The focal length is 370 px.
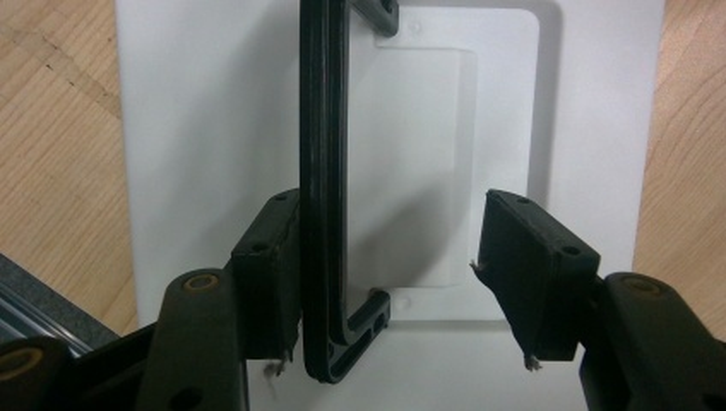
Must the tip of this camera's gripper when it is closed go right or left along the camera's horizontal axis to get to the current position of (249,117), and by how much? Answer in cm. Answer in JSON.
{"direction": "left", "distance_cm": 5.0}

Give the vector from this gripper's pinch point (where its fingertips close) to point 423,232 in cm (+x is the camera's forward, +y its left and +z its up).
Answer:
(2.2, -1.3, -0.2)

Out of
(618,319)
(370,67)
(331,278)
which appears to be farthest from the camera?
(370,67)

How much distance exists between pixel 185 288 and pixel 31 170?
0.13 meters

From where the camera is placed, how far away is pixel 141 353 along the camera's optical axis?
0.222ft

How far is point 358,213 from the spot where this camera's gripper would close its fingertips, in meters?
0.02

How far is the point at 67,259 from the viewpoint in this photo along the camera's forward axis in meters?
0.15

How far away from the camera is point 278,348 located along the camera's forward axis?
75mm

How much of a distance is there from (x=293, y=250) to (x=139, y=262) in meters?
0.10

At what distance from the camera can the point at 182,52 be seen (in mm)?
130

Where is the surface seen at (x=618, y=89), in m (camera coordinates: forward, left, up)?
(0.127, -0.088, 0.040)

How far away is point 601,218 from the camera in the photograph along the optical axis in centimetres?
13.4

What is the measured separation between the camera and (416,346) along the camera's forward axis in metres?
0.14

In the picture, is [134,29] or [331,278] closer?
[331,278]

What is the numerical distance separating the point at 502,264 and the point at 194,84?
118mm

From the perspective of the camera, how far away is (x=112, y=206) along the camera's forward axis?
152 mm

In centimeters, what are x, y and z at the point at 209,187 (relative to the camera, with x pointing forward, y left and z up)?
(13.7, 5.7, 0.7)

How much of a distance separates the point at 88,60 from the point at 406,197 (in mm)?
135

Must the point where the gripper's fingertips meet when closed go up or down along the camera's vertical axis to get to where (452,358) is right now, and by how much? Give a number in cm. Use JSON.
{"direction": "down", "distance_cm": 5.1}

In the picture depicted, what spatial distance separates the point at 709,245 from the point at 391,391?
0.473 ft

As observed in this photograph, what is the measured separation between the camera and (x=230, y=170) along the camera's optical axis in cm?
13.6

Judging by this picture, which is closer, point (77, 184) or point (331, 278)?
point (331, 278)

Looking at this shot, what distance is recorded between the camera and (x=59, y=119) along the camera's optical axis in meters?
0.15

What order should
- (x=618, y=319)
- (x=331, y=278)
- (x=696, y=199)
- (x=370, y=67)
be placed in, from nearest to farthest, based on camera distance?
(x=618, y=319)
(x=331, y=278)
(x=370, y=67)
(x=696, y=199)

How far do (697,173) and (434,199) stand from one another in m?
0.11

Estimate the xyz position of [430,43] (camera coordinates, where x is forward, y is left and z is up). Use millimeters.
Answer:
(125, -23, 55)

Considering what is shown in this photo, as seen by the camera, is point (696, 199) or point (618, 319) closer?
point (618, 319)
